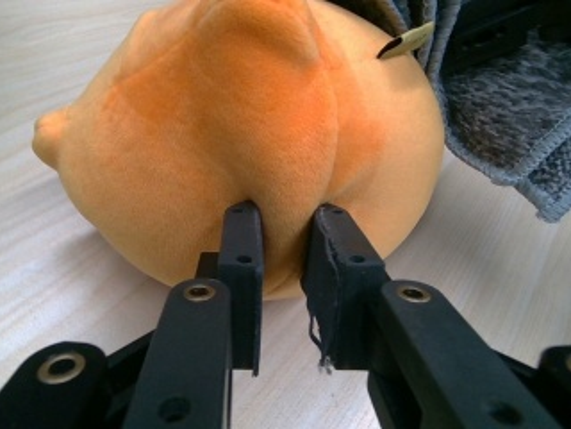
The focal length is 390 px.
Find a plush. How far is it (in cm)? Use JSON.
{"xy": [243, 104], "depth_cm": 10.7}
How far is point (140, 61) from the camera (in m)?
0.110
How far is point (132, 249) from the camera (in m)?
0.120
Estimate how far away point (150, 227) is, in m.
0.110
